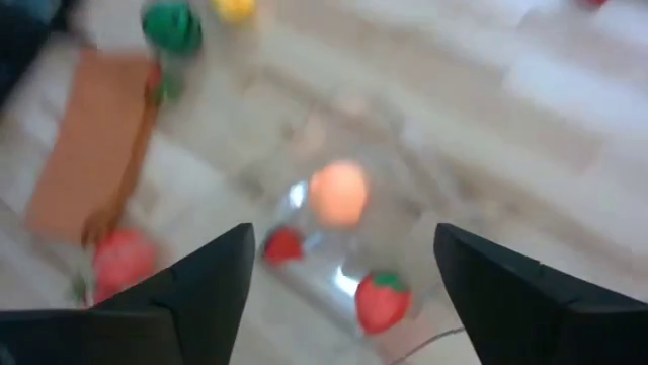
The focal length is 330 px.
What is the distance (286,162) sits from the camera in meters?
0.34

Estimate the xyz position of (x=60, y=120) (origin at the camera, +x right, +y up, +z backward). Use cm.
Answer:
(-33.8, 8.0, -41.8)

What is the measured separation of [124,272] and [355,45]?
12.80 inches

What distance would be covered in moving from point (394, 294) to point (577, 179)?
0.604 ft

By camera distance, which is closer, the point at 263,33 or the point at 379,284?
the point at 379,284

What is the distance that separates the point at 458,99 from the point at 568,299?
0.28 m

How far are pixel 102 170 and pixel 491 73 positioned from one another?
0.43 m

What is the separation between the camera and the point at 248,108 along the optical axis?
359 mm

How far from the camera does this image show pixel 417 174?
30.6 cm

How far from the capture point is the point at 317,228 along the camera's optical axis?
0.32m

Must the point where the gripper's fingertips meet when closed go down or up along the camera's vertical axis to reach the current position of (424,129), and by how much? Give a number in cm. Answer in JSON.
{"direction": "up", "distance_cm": 6.9}

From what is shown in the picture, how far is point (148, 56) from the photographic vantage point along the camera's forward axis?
400 mm

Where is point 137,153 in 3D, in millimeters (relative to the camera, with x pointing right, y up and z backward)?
(-212, 33, -372)

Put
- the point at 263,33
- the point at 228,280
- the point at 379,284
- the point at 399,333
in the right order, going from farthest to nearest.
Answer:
the point at 263,33, the point at 399,333, the point at 379,284, the point at 228,280

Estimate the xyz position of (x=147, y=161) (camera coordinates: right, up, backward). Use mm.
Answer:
(-202, 24, -375)

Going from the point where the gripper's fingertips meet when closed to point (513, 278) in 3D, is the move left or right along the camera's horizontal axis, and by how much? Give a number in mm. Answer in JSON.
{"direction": "right", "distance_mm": 31}

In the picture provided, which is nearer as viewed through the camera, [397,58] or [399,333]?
[399,333]

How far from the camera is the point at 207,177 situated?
0.35 meters

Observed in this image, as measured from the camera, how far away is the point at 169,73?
0.39 metres

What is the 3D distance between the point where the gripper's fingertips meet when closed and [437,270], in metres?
0.21

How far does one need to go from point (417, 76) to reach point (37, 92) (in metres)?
0.49

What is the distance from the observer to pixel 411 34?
13.09 inches

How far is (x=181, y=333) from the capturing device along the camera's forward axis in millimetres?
60

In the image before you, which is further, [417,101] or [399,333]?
[417,101]

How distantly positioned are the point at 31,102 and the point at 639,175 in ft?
2.23

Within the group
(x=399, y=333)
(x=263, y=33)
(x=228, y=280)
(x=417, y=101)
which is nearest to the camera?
(x=228, y=280)

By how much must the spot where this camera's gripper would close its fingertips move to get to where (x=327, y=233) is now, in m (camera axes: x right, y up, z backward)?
(-0.007, -0.030, -0.206)
